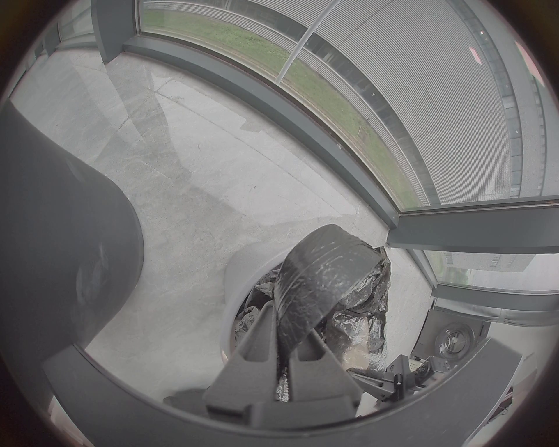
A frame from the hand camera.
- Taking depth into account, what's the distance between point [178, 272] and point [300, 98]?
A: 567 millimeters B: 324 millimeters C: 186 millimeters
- A
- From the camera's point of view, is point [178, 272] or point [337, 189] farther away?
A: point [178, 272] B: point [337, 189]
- B
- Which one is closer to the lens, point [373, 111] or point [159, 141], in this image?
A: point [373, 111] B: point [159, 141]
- B
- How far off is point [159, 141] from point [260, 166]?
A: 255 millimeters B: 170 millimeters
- A
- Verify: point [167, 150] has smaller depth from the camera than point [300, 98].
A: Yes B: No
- A
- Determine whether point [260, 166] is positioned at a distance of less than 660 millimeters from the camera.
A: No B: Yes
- B
